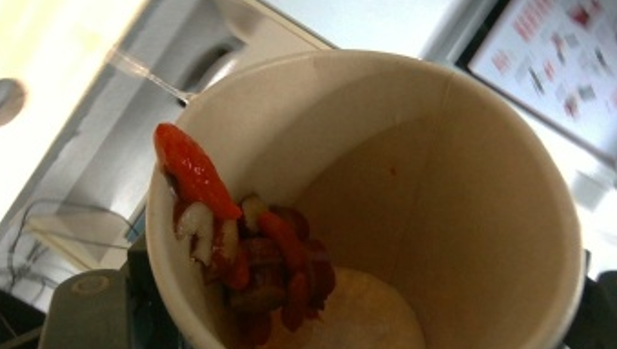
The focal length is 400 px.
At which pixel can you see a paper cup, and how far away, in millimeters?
[426, 189], 129 millimeters

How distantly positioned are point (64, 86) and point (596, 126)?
157.7 centimetres

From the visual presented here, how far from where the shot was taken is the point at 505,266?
8.9cm

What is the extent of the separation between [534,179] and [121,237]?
1.60 metres

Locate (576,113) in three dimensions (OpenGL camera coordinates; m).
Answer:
(0.920, 0.210, -1.375)

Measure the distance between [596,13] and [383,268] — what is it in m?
1.66

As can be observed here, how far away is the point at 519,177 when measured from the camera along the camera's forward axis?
0.09 meters

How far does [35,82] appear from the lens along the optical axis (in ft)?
1.14

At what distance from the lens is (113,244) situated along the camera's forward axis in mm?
1449

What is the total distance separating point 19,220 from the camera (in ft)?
4.67

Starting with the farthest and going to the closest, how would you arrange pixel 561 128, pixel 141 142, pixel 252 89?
pixel 141 142, pixel 561 128, pixel 252 89

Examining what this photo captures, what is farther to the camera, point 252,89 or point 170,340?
point 252,89

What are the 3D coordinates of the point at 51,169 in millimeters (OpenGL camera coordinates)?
(-935, 16, -1412)

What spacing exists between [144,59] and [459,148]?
1.62 metres

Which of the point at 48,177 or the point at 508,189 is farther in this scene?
the point at 48,177

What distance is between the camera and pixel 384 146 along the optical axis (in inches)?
5.08

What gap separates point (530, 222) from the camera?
8.3 centimetres

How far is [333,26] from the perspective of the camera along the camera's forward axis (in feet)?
4.75
